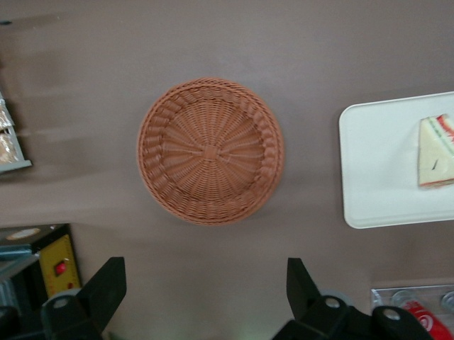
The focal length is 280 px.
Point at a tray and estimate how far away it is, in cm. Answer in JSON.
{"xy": [379, 131], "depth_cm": 56.3}
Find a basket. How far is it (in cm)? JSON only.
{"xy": [210, 148], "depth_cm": 58.6}
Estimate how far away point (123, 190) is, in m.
0.629
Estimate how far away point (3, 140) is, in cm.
57.6
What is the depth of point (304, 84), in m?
0.557
